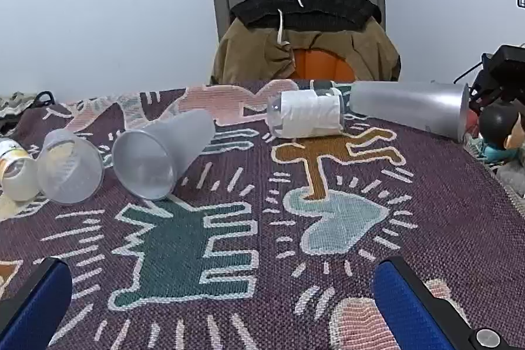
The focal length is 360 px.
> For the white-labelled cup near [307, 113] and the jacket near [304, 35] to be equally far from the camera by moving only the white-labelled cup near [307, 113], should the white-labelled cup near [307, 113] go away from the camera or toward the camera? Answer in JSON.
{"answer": "away from the camera"}
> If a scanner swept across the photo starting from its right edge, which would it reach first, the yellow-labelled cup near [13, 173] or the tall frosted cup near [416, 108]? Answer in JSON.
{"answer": "the tall frosted cup"}
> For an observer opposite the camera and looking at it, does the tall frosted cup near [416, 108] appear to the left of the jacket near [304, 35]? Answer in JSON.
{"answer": "yes"}
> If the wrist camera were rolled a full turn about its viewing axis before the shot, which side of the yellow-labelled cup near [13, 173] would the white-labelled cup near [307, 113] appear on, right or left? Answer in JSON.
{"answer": "right"}
